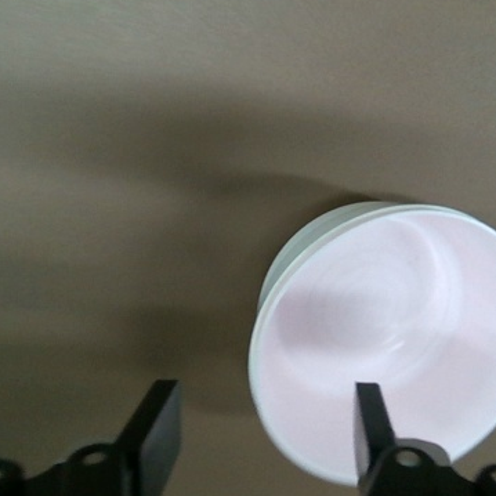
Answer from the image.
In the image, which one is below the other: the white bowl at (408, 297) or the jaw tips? The jaw tips
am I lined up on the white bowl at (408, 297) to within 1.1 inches No
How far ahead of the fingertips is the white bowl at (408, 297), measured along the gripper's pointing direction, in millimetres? 93 millimetres
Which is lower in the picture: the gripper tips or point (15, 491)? Point (15, 491)
